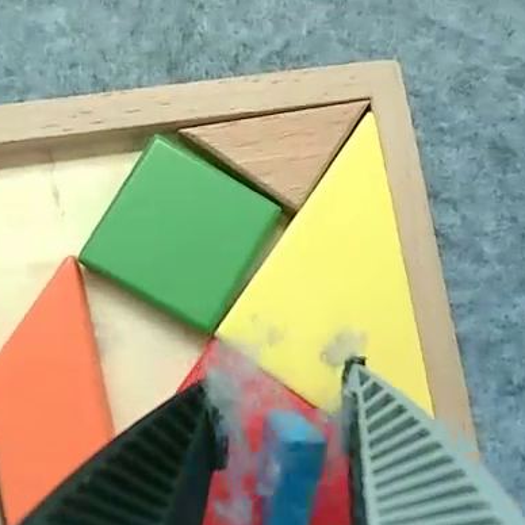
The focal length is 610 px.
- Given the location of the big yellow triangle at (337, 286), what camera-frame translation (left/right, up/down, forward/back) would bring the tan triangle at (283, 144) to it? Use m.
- Right 0.013 m, down 0.035 m, back 0.003 m.
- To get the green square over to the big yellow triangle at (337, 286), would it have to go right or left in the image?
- Right.
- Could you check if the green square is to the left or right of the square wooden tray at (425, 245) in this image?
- Left.
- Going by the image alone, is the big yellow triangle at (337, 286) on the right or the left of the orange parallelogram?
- Right.
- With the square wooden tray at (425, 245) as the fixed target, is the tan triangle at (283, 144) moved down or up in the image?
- Down.
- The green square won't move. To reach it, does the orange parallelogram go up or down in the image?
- Up.
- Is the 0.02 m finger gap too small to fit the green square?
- Yes.
